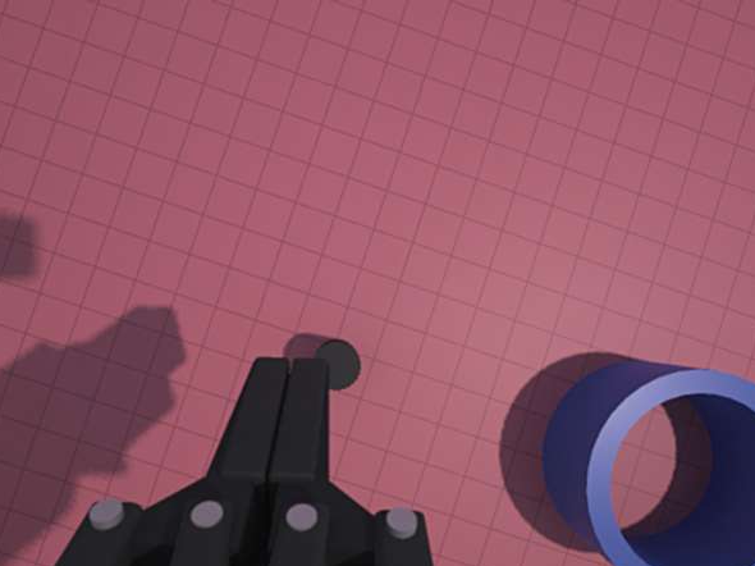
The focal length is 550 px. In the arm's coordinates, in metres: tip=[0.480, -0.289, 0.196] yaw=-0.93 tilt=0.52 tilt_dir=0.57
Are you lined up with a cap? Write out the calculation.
Cap: at (341, 363)
Spot straight below the gripper: (314, 360)
Gap right in the picture ≈ 0.013 m
Gap up in the picture ≈ 0.002 m
Picture right, in the arm's axes = (cos(yaw), sin(yaw)) = (cos(-0.93), sin(-0.93)) = (0.598, -0.802)
Picture up, in the arm's axes = (-sin(yaw), cos(yaw)) = (0.802, 0.598)
Move = gap right * picture right + gap up * picture up = 0.013 * (0.598, -0.802) + 0.002 * (0.802, 0.598) = (0.009, -0.009) m
Target = tip + move = (0.480, -0.289) + (0.009, -0.009) = (0.489, -0.298) m
Distance to move = sqrt(0.009^2 + (-0.009)^2) = 0.013 m
Lined up (within 0.02 m)? 0.013 < 0.02, so yes
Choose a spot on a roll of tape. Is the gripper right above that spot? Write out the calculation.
Roll of tape: at (730, 503)
Spot straight below the gripper: (314, 360)
Gap right in the picture ≈ 0.194 m
Gap up in the picture ≈ -0.060 m
Picture right, in the arm's axes = (cos(yaw), sin(yaw)) = (cos(-0.93), sin(-0.93)) = (0.598, -0.802)
Picture up, in the arm's axes = (-sin(yaw), cos(yaw)) = (0.802, 0.598)
Move = gap right * picture right + gap up * picture up = 0.194 * (0.598, -0.802) + (-0.060) * (0.802, 0.598) = (0.068, -0.191) m
Target = tip + move = (0.480, -0.289) + (0.068, -0.191) = (0.548, -0.480) m
Distance to move = sqrt(0.068^2 + (-0.191)^2) = 0.203 m
Lined up (within 0.02 m)? 0.203 >= 0.02, so no
